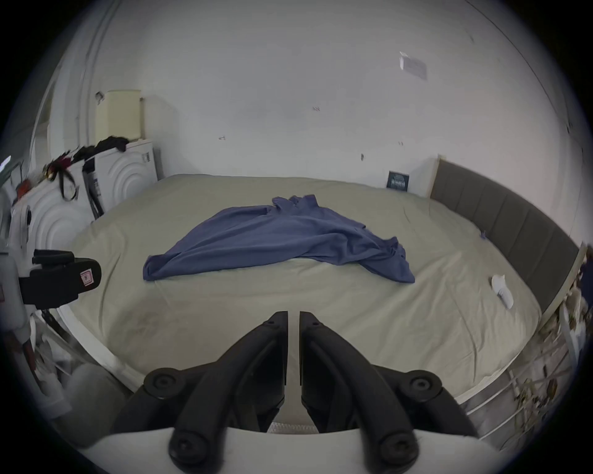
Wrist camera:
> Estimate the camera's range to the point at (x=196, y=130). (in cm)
~100.2cm
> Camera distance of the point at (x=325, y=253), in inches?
~16.0in
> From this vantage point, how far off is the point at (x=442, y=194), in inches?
~35.1in
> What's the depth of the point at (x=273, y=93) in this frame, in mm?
~867mm
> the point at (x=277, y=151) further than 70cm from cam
yes
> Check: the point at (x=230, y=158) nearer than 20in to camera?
no
